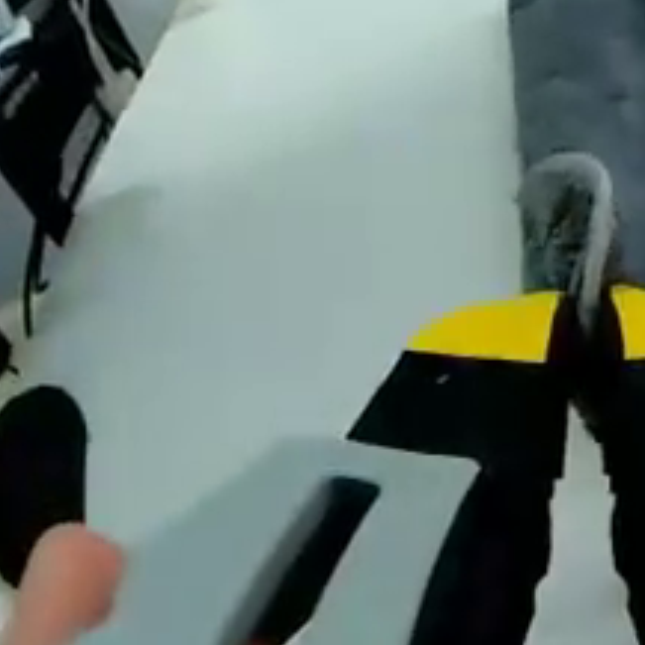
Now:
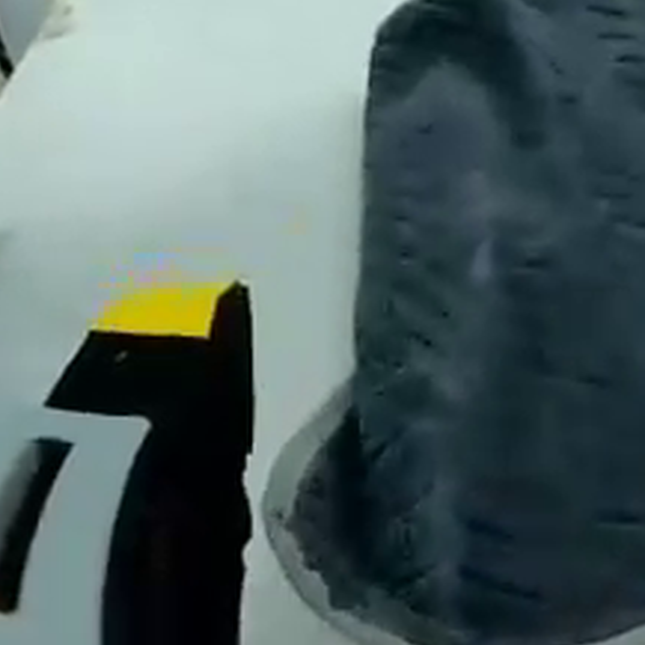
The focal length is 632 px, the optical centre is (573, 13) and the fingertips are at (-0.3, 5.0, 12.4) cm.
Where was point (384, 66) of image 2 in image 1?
out of view
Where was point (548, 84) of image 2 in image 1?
out of view
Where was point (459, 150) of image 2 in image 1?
[598, 32]
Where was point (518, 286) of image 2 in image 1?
out of view
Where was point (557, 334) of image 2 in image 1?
out of view
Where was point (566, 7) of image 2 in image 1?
out of view
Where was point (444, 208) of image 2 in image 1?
[590, 83]
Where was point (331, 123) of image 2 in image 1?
[474, 36]
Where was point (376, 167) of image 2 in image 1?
[522, 61]
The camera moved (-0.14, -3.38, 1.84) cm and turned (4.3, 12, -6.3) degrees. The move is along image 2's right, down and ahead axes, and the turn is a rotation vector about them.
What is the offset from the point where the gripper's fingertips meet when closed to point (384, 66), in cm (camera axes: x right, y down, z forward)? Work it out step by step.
Same point in image 1: out of view, so can't triangulate
Estimated depth ≈ 32.5 cm
Right of the camera ≈ -10.0 cm
Down from the camera ≈ 2.8 cm
From the fingertips = (right, down, depth) - fingertips = (-10.0, 2.8, 32.5) - (-0.3, 5.0, 12.4) = (-9.7, -2.2, 20.1) cm
Between the fingers? no
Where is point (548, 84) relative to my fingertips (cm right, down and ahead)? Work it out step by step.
Same point in image 1: out of view, so can't triangulate
Estimated depth ≈ 31.6 cm
Right of the camera = (x - centre x) · depth / focal length = (548 - 573) · 31.6 / 632 = -1.2 cm
Down from the camera = (y - centre y) · depth / focal length = (84 - 13) · 31.6 / 632 = 3.5 cm
From the fingertips = (right, down, depth) - fingertips = (-1.2, 3.5, 31.6) - (-0.3, 5.0, 12.4) = (-0.9, -1.5, 19.2) cm
Between the fingers? no
